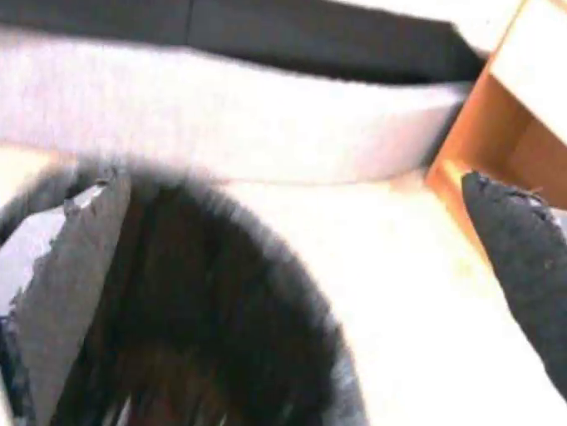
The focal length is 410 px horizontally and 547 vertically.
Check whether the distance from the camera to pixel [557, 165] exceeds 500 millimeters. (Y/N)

Y

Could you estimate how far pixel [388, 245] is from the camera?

884 millimeters

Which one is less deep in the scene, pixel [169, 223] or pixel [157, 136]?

Pixel [169, 223]

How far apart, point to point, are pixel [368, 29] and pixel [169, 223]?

595 millimeters

